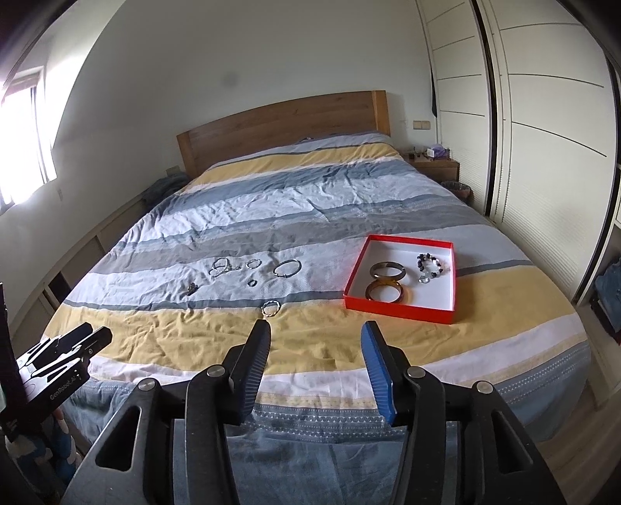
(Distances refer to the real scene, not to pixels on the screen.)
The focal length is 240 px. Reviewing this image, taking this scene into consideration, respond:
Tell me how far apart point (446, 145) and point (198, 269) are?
6.958 ft

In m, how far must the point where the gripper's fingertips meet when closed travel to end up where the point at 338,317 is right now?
0.316

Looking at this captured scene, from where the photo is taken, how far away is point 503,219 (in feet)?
3.880

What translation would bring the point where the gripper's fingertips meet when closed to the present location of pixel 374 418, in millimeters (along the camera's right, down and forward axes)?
(75, 165, 132)

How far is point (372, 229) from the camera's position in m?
0.658

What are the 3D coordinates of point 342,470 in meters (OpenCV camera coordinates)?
(0.031, 0.243, 0.204)

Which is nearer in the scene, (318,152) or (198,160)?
(318,152)

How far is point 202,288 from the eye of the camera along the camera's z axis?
569 millimetres

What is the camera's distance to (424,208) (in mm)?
744

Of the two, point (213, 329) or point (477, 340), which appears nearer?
point (477, 340)

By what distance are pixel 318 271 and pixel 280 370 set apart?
25.3cm

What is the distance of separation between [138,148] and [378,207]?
90.75 inches

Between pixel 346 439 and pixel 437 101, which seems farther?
pixel 437 101

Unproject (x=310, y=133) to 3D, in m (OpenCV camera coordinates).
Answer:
(-0.047, -1.083, 1.765)

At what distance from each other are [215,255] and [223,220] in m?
0.299

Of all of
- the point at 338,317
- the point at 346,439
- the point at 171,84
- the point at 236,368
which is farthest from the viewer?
the point at 171,84

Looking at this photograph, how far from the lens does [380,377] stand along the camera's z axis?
0.084 m

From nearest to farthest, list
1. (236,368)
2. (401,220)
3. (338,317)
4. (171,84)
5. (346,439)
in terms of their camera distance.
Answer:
(236,368) < (346,439) < (338,317) < (401,220) < (171,84)

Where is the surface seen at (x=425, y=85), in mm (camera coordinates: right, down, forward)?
(971, -1590, 1509)

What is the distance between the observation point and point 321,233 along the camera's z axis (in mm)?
693

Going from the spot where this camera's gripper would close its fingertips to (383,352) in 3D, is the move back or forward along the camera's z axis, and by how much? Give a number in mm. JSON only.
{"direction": "back", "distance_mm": 36}

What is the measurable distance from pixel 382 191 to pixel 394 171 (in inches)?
11.89

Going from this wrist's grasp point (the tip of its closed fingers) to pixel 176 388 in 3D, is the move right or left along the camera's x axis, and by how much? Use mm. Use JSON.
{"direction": "left", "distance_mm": 53}

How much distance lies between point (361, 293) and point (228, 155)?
1.919 metres

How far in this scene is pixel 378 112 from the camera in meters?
1.640

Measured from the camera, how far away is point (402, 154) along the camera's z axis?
5.844 feet

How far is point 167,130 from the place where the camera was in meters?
1.687
